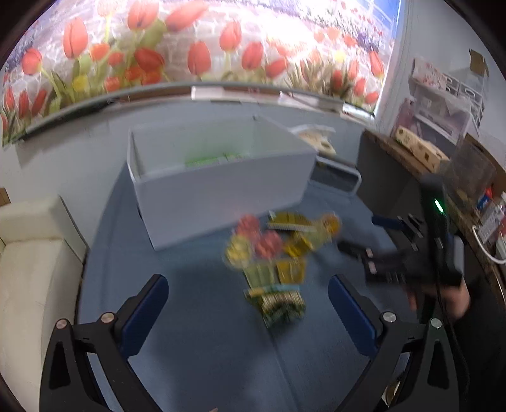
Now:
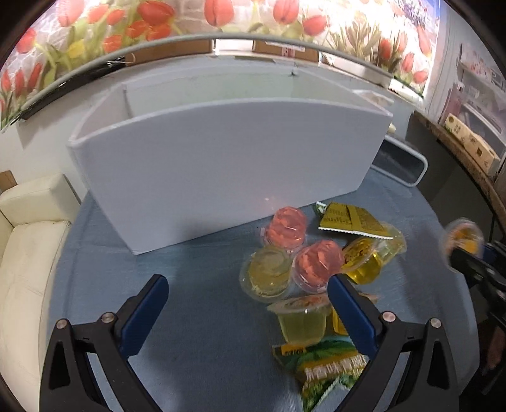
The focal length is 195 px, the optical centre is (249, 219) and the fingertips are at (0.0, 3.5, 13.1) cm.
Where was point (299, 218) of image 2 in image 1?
[255, 221]
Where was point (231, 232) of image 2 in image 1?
[215, 232]
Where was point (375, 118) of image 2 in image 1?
[302, 157]
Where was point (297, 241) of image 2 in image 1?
[254, 234]
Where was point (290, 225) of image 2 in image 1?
[250, 225]
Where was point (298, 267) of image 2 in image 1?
[255, 249]
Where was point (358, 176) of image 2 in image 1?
[296, 192]
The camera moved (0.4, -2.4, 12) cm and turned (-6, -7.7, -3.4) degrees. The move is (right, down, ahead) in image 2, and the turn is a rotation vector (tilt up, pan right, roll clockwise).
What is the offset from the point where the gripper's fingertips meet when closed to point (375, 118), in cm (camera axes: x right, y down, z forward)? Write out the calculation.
In image 1: (302, 157)
Lens distortion: too large to triangulate
Estimated depth ~ 14.2 cm
Right of the camera ~ 12.3 cm
Down from the camera ~ -9.8 cm
From the fingertips = (right, down, depth) - fingertips = (12.3, -9.8, 14.2) - (0.0, 3.5, 13.1) = (12.3, -13.3, 1.1) cm
Would the fingertips close on that exact spot? no
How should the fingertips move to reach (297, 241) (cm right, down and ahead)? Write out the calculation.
In image 1: (254, 234)
Lens distortion: small
With the camera's turn undone = (254, 234) rotated by (6, 7.7, 3.4) degrees = (280, 215)
Parallax in y = 215 - 241 = -26 px
Pixels from centre = 215 - 219 = -4 px
Depth = (focal length * move down - pixels from centre * move ahead) / parallax = (195 * (-2.4) - (-4) * 12) / (-26) = (-468 - (-48)) / (-26) = -420 / (-26) = 16.2 cm
Right of the camera = (x - centre x) * depth / focal length = (297 - 249) * 16.2 / 195 = 4.0 cm
Down from the camera = (y - centre y) * depth / focal length = (241 - 219) * 16.2 / 195 = 1.8 cm
From the fingertips = (right, down, depth) - fingertips = (4.0, 1.8, 16.2) - (0.0, 3.5, 13.1) = (4.0, -1.7, 3.1) cm
Would the fingertips close on that exact spot? no
